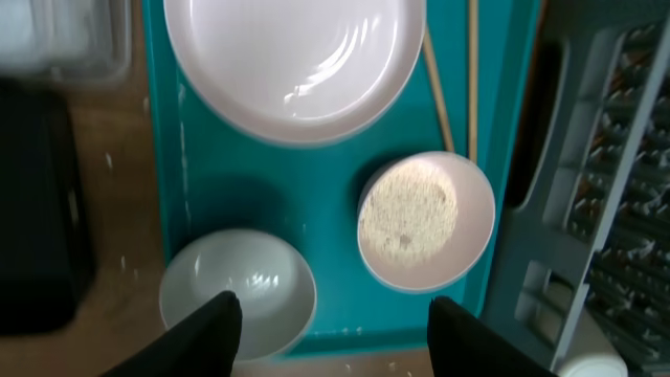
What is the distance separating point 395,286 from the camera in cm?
29.7

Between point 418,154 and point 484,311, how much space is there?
191 millimetres

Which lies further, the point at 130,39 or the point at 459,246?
the point at 459,246

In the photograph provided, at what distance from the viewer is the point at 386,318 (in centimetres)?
35.4

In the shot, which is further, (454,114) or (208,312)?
(454,114)

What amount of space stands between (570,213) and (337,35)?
236 millimetres

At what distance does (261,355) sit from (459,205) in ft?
0.714

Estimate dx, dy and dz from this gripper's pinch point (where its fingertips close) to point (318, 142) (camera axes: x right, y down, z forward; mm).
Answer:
(-13, -72, 180)

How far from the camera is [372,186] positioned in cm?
27.9

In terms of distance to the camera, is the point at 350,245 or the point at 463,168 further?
the point at 350,245

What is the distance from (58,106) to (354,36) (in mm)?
227

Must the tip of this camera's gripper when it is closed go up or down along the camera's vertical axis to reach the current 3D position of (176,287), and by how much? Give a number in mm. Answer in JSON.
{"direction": "down", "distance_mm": 44}

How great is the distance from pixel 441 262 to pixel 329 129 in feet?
0.525

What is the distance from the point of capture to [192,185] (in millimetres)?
282

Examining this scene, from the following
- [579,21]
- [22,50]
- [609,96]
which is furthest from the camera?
[579,21]

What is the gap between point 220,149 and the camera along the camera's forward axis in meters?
0.278

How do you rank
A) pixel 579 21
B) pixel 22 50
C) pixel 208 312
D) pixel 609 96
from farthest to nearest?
pixel 579 21 → pixel 609 96 → pixel 22 50 → pixel 208 312

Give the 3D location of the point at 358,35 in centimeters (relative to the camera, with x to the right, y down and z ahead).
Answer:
(1.8, -12.3, 26.9)

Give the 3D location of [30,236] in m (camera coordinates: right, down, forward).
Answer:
(-0.227, 0.034, 0.250)

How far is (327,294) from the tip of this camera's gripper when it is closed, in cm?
24.8

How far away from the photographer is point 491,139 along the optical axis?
0.316m

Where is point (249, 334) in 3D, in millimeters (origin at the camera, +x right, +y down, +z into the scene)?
(-77, 129, 302)

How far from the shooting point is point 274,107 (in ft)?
0.893

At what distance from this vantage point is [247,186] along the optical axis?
0.290 m

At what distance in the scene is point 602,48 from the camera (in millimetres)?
252

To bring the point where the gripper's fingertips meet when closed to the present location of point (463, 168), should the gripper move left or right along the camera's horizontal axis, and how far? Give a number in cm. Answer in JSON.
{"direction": "right", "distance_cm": 11.0}

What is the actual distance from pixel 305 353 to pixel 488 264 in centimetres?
20.3
